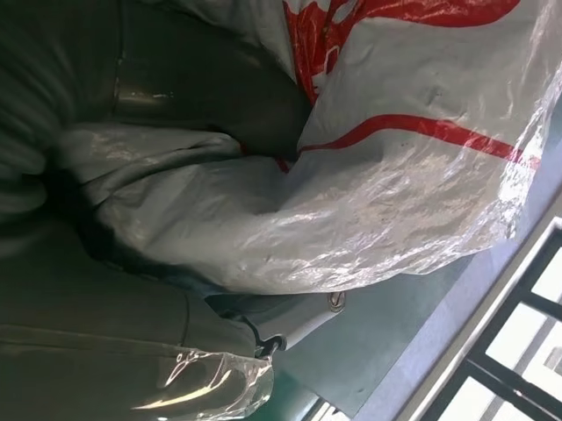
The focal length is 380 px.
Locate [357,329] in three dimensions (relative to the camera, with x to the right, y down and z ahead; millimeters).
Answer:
(80, 124, 386)

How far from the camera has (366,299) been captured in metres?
0.38

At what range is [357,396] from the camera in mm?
432

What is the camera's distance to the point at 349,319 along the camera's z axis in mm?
372

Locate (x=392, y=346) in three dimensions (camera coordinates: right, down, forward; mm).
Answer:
(131, 159, 432)

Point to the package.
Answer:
[393,166]

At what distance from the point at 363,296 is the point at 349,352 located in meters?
0.07

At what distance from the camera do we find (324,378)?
0.39 m

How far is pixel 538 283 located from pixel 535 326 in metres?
0.21

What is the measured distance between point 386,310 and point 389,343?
52mm

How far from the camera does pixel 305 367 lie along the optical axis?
36.4 centimetres

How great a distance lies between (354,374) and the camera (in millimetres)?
412

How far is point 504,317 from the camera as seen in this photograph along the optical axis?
1829mm

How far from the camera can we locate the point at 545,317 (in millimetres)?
1738
